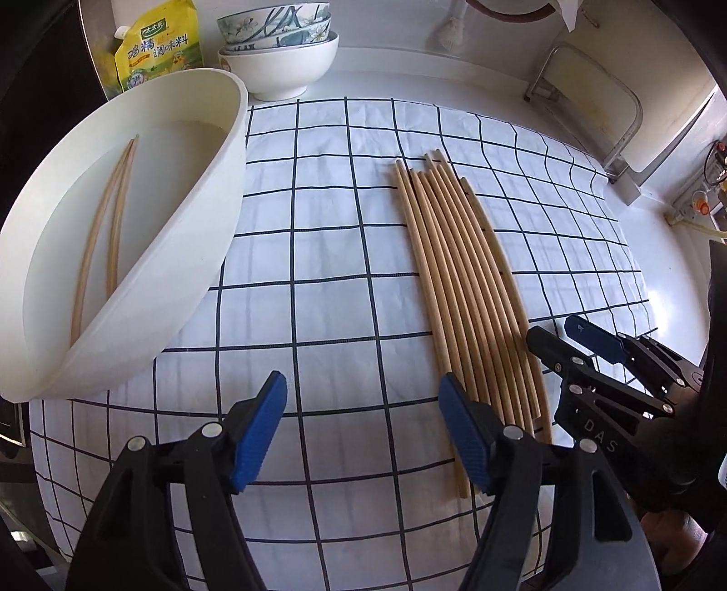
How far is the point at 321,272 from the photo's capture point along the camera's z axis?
0.564 ft

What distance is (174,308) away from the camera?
115 mm

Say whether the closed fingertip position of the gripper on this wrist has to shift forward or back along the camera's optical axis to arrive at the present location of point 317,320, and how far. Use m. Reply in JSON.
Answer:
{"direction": "forward", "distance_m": 0.030}

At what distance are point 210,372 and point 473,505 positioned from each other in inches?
7.01

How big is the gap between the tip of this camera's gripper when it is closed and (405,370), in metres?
0.035

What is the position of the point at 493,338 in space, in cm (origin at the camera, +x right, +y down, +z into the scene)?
(8.4, 2.2, 16.6)

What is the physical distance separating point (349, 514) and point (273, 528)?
4.5 centimetres

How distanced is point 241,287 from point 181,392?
76 mm

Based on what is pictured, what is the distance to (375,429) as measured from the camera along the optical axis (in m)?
0.141

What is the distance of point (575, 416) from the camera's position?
0.088 m

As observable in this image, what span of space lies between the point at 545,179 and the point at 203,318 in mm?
362

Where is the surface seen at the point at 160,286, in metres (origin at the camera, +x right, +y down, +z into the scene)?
(-0.084, -0.008, 0.093)

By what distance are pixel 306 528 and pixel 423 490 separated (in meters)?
0.070

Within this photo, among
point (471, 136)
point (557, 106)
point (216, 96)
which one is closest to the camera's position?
point (216, 96)

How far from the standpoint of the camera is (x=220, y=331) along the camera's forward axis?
5.94 inches

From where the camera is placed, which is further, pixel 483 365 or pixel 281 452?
pixel 483 365

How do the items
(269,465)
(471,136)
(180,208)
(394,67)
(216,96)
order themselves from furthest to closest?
(394,67) > (471,136) > (216,96) > (269,465) > (180,208)

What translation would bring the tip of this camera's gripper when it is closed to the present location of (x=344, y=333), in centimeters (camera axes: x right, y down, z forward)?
(-1.1, -1.8, 2.9)

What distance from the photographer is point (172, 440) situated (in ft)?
0.403

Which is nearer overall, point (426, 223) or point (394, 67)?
point (426, 223)

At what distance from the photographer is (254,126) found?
0.214 meters

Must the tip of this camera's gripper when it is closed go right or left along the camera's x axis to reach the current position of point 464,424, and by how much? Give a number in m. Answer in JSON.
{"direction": "right", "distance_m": 0.037}

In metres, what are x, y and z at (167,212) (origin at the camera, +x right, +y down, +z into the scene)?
(-0.135, -0.064, 0.149)

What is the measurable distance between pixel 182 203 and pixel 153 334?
0.067 metres

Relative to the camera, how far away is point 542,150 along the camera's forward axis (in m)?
0.243

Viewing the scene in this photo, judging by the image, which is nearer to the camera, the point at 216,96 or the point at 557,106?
the point at 216,96

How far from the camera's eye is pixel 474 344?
0.533ft
